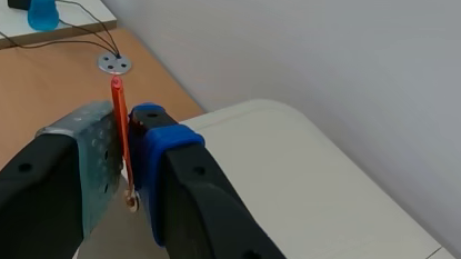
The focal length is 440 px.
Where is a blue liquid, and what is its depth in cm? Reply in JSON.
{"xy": [43, 18], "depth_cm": 97.4}
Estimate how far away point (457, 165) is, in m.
0.514
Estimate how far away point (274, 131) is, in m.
0.563
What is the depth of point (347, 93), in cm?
61.4
